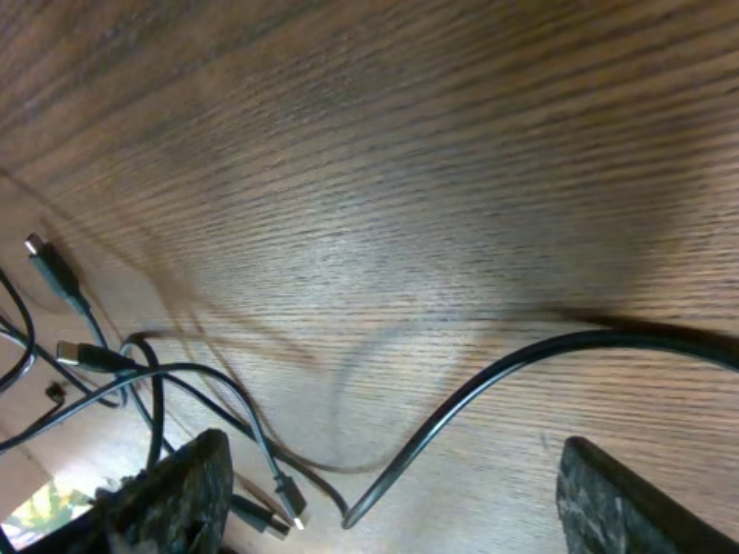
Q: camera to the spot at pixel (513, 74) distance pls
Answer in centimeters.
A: 7.6 centimeters.
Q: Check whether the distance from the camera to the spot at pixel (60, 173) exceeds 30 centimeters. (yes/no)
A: No.
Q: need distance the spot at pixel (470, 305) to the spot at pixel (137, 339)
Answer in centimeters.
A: 18.4 centimeters.
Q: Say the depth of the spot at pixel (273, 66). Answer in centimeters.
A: 10.1 centimeters.
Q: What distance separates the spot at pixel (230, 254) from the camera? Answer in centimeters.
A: 15.2 centimeters.
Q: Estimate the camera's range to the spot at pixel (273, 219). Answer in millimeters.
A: 130 millimeters.
